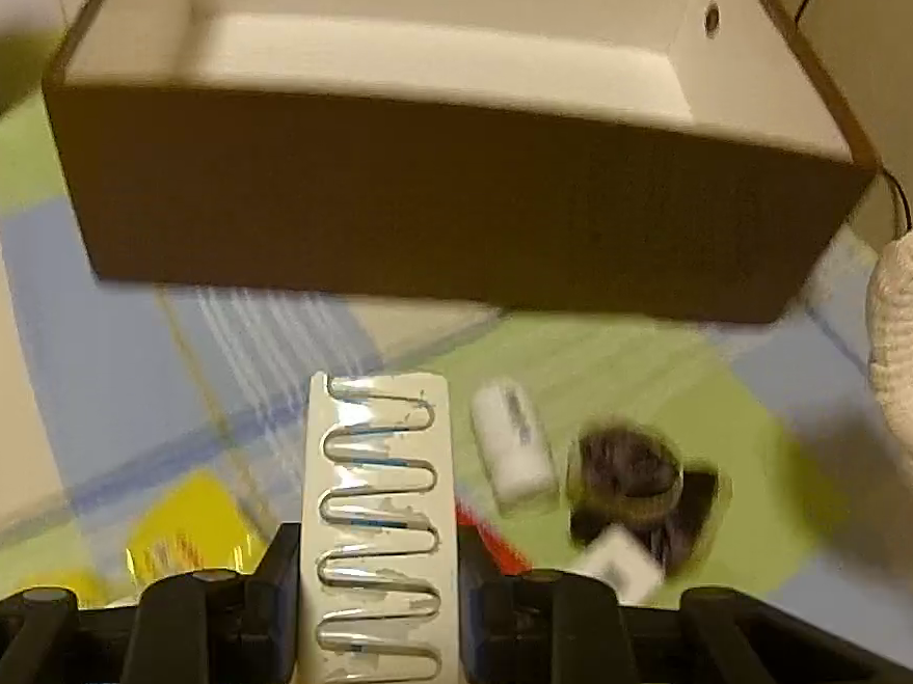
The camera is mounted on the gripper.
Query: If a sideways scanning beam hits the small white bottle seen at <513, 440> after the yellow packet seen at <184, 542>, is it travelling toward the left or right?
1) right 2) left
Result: 1) right
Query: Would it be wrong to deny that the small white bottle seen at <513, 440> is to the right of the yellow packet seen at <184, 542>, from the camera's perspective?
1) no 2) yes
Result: 2) yes
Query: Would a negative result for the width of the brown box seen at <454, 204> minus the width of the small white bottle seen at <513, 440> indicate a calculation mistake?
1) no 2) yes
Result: 2) yes
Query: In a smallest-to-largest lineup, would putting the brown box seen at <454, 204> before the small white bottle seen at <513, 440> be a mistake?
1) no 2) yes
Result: 2) yes
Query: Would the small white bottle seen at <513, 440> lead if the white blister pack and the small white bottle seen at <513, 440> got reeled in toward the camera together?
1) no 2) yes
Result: 1) no
